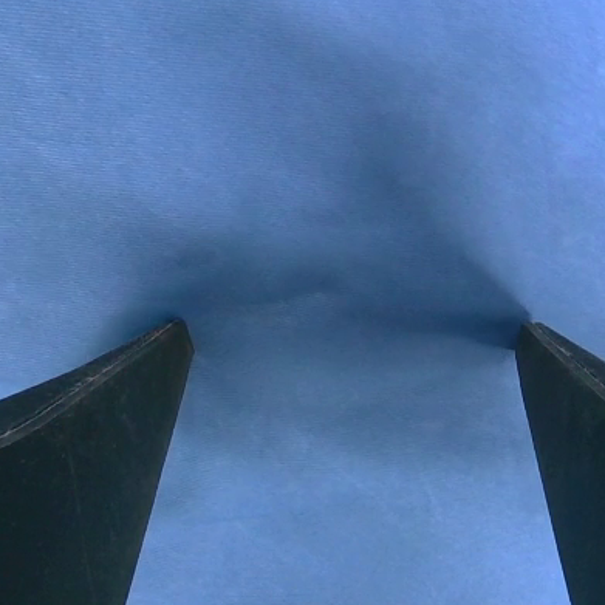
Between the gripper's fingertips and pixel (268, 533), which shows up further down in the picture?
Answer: Pixel (268, 533).
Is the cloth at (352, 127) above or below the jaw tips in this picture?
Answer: Above.
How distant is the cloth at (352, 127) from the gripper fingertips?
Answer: 0.051 m.
